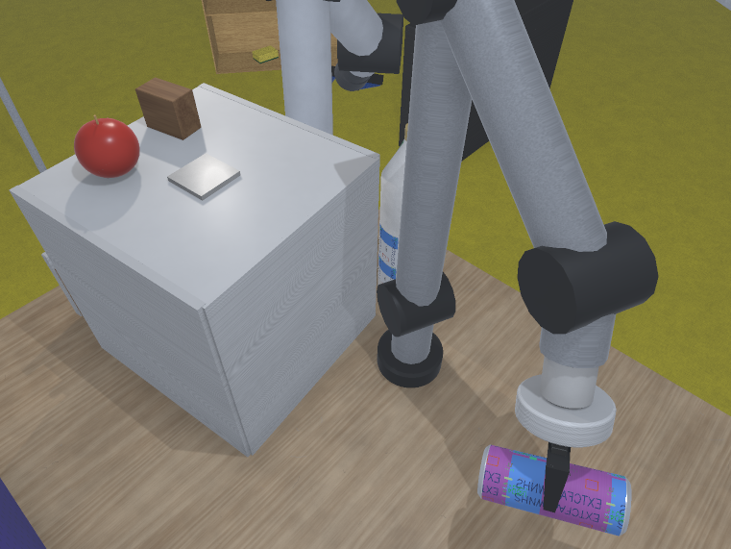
Given the tile at [204, 176] and the can at [578, 498], return the one farther from the camera. The tile lies farther out.
I want the one farther from the camera, the block at [168, 108] or point [386, 89]. Point [386, 89] is the more distant one.
How far from the camera would you say point [80, 228] is? Measure in cm. Estimated at 58.0 centimetres.
From the camera, how far is point [624, 336]? Measure in cm. Estimated at 163.9 centimetres.
